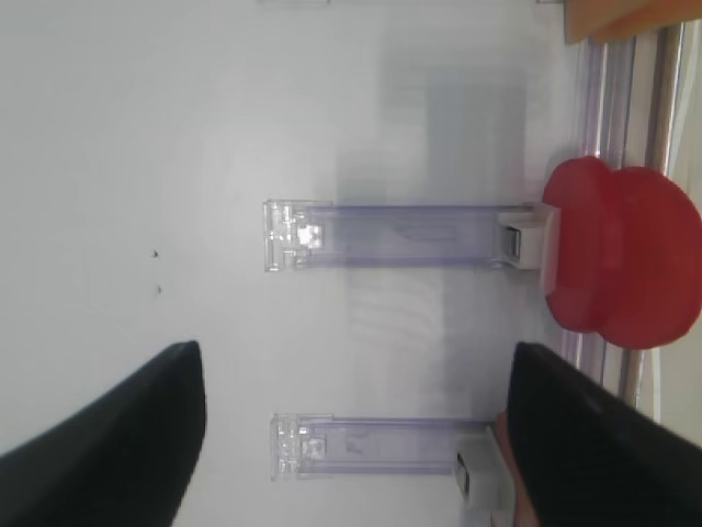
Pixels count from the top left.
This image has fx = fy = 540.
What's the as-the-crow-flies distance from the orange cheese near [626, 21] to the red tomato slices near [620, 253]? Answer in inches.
about 4.1 in

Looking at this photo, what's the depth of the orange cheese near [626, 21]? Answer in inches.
about 9.3 in

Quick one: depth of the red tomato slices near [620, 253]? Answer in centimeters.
about 21.2 cm

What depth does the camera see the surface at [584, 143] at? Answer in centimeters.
about 28.6 cm

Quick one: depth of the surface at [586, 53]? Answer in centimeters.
about 27.7 cm

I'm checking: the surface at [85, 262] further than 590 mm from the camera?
no

